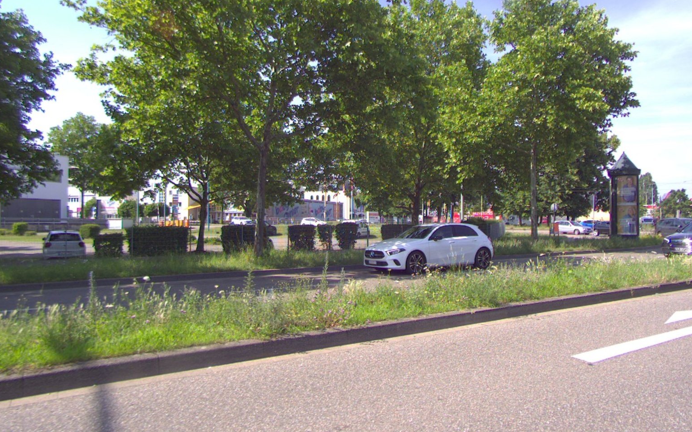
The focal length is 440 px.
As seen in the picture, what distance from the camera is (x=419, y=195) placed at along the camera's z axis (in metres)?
37.1

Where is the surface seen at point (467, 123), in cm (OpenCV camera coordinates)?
(601, -443, 2213)

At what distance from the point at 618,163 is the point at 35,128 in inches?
1238

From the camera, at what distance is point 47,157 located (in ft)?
65.3

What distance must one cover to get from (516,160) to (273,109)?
20.2 meters

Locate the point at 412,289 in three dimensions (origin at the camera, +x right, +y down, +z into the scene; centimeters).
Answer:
(90, 97, 613)

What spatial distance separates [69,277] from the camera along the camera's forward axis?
10375mm

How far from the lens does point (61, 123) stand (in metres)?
70.9

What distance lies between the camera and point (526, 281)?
295 inches

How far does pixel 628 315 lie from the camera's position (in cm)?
644

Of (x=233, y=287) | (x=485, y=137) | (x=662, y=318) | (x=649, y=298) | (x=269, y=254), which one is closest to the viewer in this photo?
(x=662, y=318)

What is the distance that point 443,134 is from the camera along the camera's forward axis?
21.5 meters

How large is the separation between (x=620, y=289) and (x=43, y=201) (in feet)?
248

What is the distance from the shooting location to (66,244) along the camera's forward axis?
19649 mm

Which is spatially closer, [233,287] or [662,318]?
[662,318]

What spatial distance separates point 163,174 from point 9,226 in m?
43.3

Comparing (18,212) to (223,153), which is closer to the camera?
(223,153)

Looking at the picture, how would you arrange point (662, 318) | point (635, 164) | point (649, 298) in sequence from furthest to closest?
point (635, 164) → point (649, 298) → point (662, 318)

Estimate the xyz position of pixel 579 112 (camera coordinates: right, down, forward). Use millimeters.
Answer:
(10152, -4355, 19582)

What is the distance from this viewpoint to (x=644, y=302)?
7.46 metres

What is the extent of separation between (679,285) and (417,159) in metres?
22.6

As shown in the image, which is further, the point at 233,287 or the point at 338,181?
the point at 338,181

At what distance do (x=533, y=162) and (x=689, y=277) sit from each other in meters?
17.6
